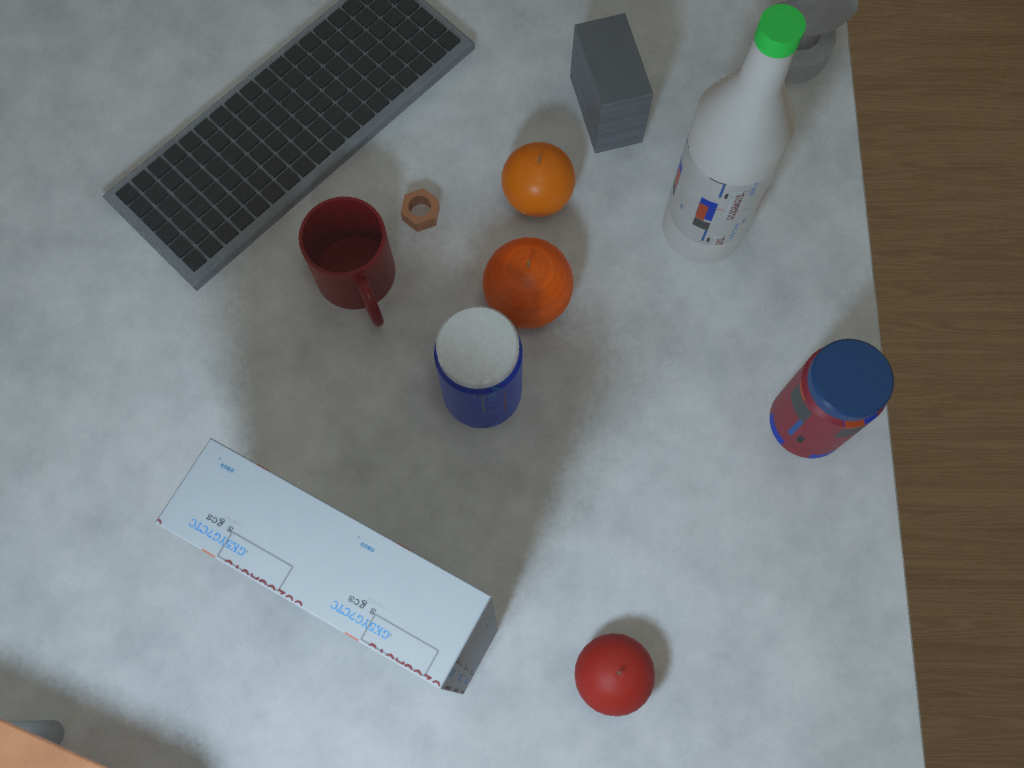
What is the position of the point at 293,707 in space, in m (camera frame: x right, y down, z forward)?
(-0.177, 0.262, 0.845)

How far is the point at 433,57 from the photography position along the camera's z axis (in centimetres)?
100.5

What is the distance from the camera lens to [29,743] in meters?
0.717

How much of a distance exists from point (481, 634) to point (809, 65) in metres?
0.629

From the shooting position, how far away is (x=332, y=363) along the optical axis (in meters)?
0.931

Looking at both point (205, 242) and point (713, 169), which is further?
point (205, 242)

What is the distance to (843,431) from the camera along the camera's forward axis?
811 mm

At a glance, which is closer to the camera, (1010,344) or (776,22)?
(776,22)

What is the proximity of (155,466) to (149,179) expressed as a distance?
0.884ft

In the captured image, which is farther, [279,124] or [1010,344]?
[1010,344]

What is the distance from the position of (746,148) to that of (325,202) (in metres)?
0.354

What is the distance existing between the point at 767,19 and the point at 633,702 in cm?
50.1

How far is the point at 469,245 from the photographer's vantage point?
3.165 feet

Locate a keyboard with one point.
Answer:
(285, 130)

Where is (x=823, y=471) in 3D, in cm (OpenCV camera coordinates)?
(26.9, 7.6, 90.1)

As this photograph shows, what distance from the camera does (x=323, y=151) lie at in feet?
3.198

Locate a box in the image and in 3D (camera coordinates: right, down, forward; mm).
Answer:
[333,567], at (-103, 106, 602)

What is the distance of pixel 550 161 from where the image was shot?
922 millimetres

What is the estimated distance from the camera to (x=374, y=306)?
0.880m
